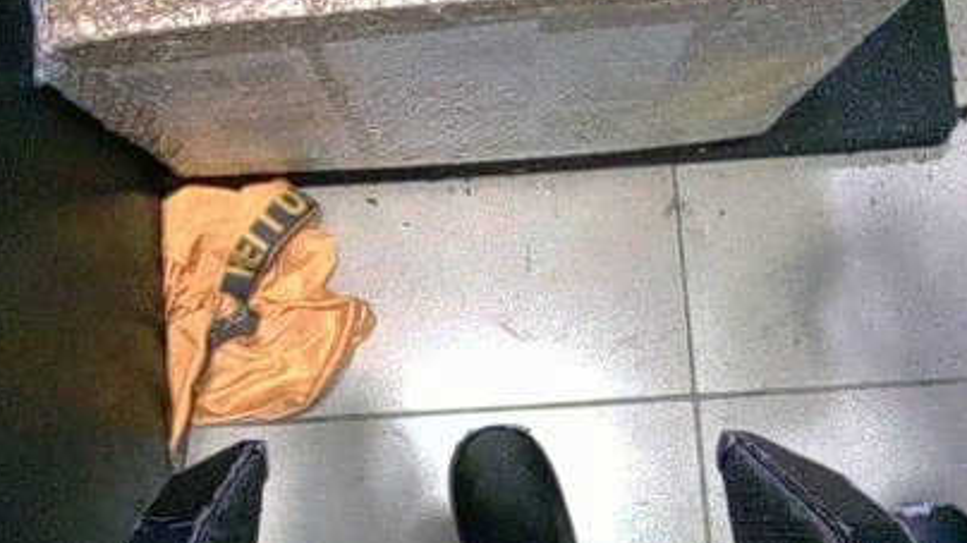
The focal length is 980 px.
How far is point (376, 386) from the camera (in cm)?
65.0
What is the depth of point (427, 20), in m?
0.412
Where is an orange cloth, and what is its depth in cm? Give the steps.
Pixel: (276, 371)
Opposite edges: (165, 318), (370, 309)
Span in the image = √((370 − 165)² + (318 − 309)²) = 205 px
Physical span ≈ 13.3 cm
Distance = focal length × physical span / span in the image = 980 × 13.3 / 205 = 63.6 cm
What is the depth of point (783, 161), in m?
0.645
